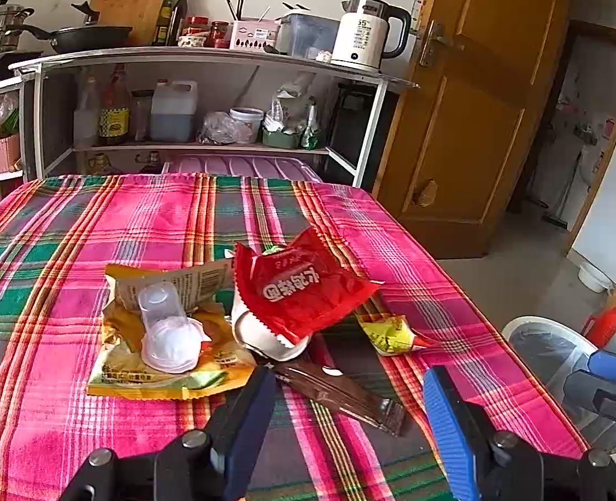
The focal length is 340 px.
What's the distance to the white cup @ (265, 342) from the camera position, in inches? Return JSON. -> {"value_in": 8}
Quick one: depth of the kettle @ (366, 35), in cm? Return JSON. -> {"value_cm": 81}
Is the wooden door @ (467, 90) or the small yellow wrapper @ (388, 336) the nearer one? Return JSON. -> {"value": "small yellow wrapper"}
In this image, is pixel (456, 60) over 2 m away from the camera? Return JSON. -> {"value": false}
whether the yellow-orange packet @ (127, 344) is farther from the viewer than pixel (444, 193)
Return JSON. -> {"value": false}
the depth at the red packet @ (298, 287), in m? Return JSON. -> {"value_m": 0.22}
